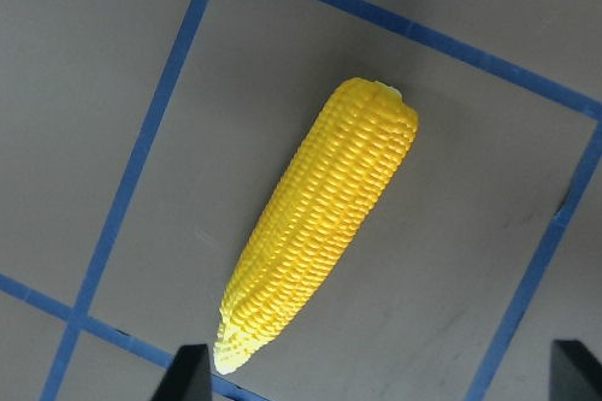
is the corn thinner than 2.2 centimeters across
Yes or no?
No.

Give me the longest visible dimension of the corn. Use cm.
18.2 centimeters.

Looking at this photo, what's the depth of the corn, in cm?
27.3 centimeters.

